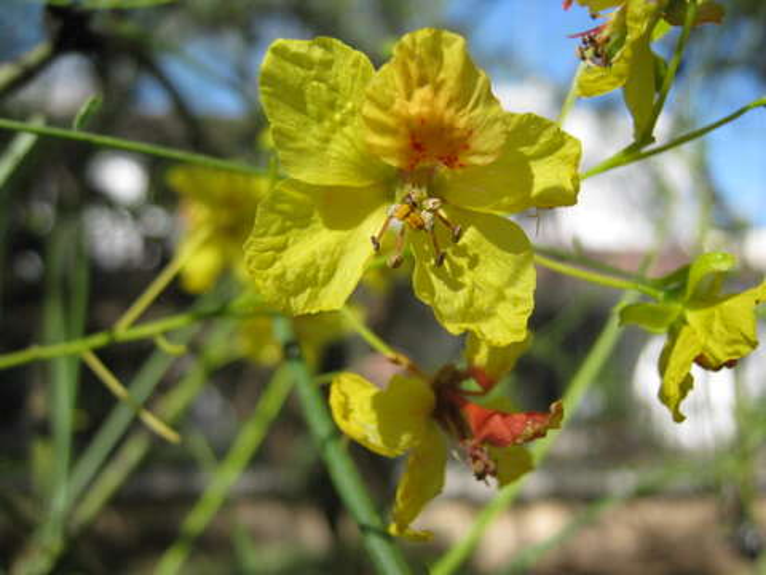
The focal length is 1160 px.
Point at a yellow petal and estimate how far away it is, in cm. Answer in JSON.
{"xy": [318, 111], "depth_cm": 10.4}
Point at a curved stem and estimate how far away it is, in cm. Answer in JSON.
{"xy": [597, 277], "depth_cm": 10.9}
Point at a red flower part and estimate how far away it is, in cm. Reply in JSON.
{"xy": [509, 424], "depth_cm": 11.1}
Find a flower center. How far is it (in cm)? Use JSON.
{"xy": [415, 221], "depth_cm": 10.8}
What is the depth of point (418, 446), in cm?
11.4
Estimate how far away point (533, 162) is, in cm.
10.2
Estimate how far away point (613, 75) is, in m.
0.104
